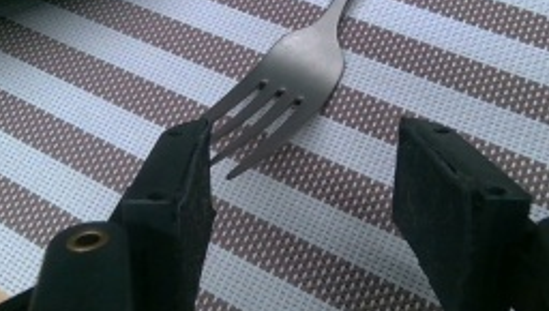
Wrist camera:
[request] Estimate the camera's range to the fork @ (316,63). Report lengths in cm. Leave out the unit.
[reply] 13.9
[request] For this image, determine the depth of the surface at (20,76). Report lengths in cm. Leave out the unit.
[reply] 14.9
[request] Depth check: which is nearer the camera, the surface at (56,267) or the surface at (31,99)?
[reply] surface at (56,267)
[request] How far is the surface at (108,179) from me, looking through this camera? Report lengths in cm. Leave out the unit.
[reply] 13.4
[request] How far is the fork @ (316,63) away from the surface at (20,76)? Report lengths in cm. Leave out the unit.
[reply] 9.6
